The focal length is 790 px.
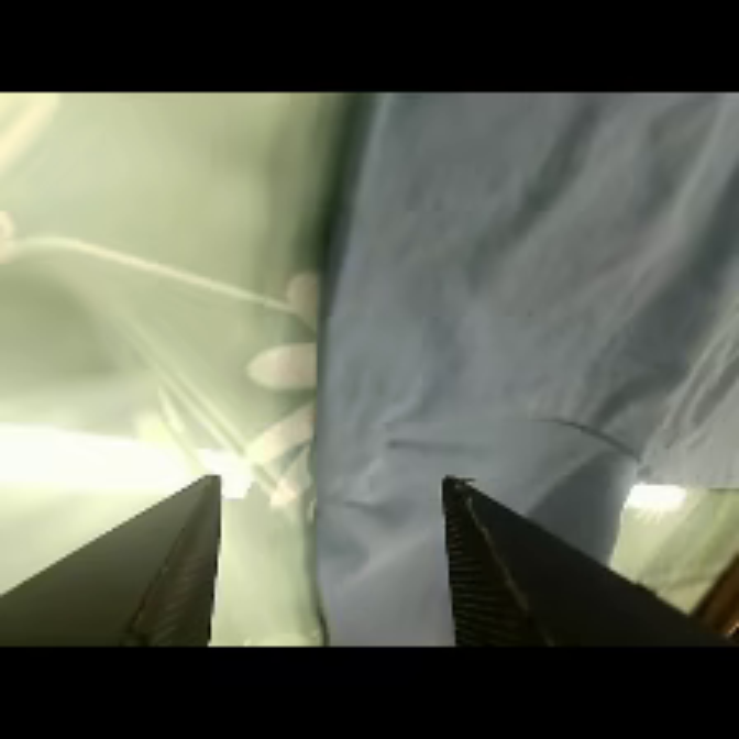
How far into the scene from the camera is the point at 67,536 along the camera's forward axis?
0.614 feet

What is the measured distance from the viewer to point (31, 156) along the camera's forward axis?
0.14 metres

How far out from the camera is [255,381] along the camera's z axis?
0.20 m

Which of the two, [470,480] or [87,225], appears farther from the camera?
[470,480]

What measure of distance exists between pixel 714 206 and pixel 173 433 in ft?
0.81

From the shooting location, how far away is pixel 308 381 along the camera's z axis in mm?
214

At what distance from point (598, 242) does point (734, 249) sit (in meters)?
0.12

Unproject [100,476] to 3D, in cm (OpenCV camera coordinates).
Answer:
(-5.7, 2.2, 18.4)

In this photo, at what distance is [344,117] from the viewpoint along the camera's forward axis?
177mm

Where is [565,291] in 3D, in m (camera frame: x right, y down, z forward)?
(0.079, -0.032, 0.283)

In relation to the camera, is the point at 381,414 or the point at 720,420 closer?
the point at 381,414

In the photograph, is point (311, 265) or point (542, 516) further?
point (542, 516)

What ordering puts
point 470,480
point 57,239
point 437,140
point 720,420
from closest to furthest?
point 57,239
point 437,140
point 470,480
point 720,420

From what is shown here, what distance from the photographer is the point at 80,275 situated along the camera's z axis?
15.4cm

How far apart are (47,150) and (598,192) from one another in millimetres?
188

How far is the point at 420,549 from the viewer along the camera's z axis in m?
0.31

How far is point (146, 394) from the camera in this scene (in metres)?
0.18

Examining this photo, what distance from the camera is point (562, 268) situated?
27.4 centimetres

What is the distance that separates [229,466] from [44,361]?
6.6 centimetres

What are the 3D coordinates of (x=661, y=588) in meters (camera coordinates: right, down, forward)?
(0.240, 0.157, 0.601)

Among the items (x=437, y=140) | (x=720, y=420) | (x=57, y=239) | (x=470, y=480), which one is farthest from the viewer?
(x=720, y=420)

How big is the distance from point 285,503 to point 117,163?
120mm

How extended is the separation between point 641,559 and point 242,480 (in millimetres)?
390
